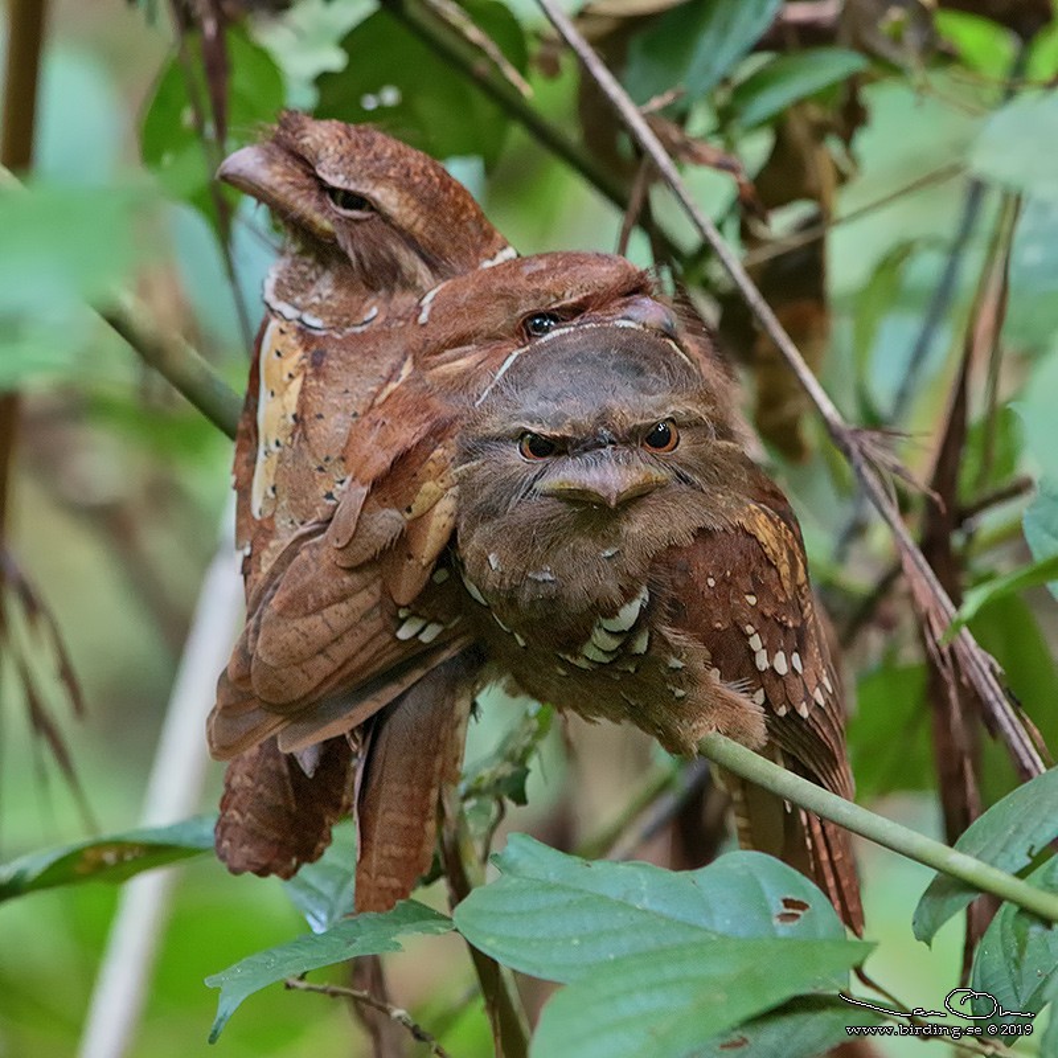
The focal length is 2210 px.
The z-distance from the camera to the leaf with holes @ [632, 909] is 0.683 m.
